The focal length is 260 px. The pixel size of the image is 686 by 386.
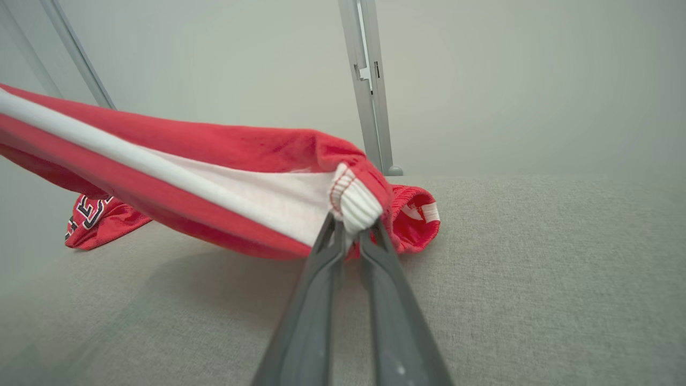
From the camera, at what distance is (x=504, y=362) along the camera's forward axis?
0.512 ft

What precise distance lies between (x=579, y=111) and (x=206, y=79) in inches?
36.76

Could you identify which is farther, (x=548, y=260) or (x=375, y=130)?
(x=375, y=130)

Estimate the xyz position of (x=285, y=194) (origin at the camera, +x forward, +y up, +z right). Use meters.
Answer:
(0.113, -0.001, -0.025)

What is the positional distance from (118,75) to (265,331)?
1.13m

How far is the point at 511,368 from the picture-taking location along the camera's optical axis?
0.501 ft

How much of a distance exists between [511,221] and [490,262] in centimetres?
6.4

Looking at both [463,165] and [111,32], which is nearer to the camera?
[463,165]

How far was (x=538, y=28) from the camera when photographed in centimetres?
46.4

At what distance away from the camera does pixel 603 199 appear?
262 millimetres

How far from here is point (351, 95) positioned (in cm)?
65.5

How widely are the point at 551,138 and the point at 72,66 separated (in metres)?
1.47

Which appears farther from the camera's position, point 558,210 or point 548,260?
point 558,210

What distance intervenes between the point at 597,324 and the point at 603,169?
0.56 m

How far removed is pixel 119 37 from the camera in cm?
80.7

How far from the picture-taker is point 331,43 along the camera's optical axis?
0.61 m

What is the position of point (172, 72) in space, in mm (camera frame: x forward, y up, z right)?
(808, 376, -534)

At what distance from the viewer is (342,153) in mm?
104

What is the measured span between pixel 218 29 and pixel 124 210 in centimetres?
53.0

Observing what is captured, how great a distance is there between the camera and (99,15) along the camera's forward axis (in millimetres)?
788

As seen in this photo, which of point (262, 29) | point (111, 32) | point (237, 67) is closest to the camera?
point (262, 29)

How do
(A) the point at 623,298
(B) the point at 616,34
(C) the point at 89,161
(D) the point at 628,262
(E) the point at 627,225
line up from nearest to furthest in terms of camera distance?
1. (C) the point at 89,161
2. (A) the point at 623,298
3. (D) the point at 628,262
4. (E) the point at 627,225
5. (B) the point at 616,34

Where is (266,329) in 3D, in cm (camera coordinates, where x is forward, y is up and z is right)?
(20.8, -10.9, -6.1)
